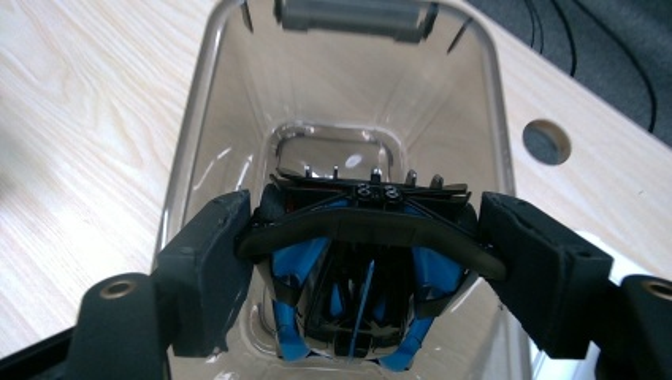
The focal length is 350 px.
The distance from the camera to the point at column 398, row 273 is 9.1 cm.
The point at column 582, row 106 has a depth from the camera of 34.6 cm.
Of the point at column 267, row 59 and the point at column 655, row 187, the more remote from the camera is the point at column 655, row 187.
